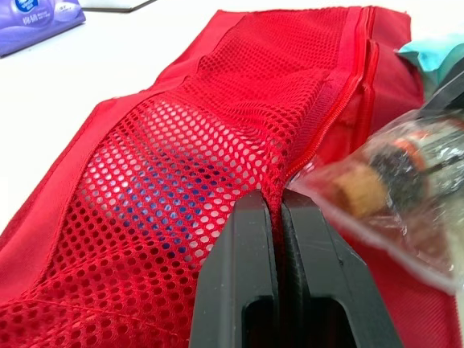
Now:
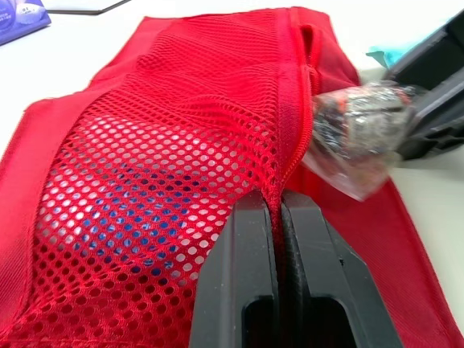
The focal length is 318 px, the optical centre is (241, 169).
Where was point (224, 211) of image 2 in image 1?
hidden
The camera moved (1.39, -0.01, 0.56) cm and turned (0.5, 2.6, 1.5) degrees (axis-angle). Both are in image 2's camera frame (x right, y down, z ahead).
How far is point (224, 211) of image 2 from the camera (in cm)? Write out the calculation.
In image 1: hidden, so can't triangulate
Estimated depth ≈ 10.0 cm
